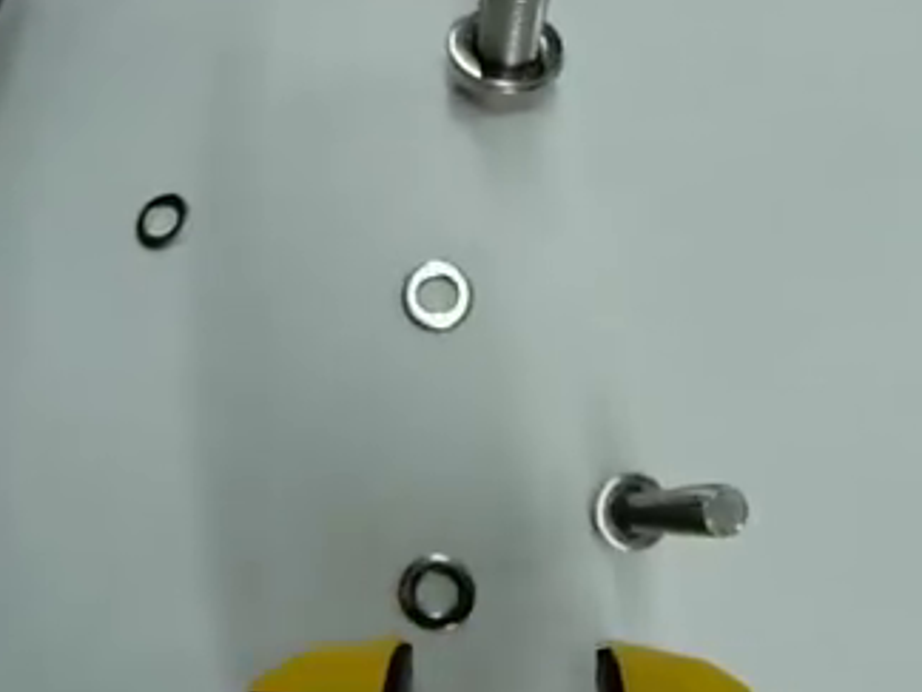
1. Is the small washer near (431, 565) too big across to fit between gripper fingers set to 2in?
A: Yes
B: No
B
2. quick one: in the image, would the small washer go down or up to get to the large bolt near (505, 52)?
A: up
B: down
A
